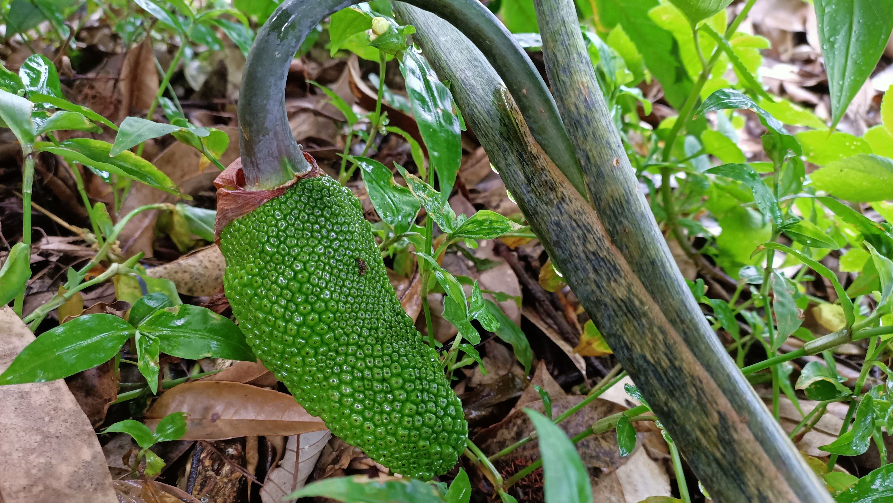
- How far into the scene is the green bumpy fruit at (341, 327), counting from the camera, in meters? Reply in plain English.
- Relative to the camera, the green bumpy fruit at (341, 327) sits at a depth of 0.258 meters.
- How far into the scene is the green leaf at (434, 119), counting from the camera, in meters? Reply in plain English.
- Relative to the camera, the green leaf at (434, 119) sits at a depth of 0.259 meters.
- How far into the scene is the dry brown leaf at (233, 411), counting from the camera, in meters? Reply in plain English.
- Relative to the camera, the dry brown leaf at (233, 411) sits at a depth of 0.299 meters.
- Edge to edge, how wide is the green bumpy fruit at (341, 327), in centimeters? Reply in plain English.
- The width of the green bumpy fruit at (341, 327) is 5.4 centimeters.
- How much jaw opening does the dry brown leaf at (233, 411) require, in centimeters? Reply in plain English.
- To fit around the dry brown leaf at (233, 411), the fingers should spread 2.5 centimeters.
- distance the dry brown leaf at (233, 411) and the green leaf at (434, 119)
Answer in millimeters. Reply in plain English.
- distance from the dry brown leaf at (233, 411) to the green leaf at (434, 119) is roughly 155 millimeters
